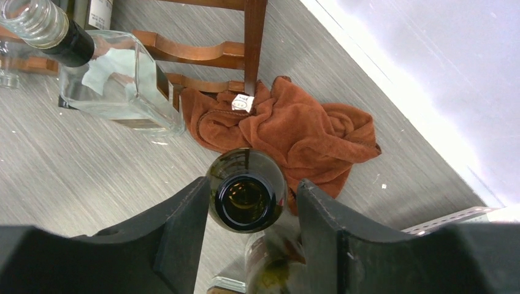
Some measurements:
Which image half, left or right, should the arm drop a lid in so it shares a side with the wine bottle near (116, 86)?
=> left
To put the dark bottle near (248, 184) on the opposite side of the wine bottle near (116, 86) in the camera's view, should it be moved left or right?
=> left
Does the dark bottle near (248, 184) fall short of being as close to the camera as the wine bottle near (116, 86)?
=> no
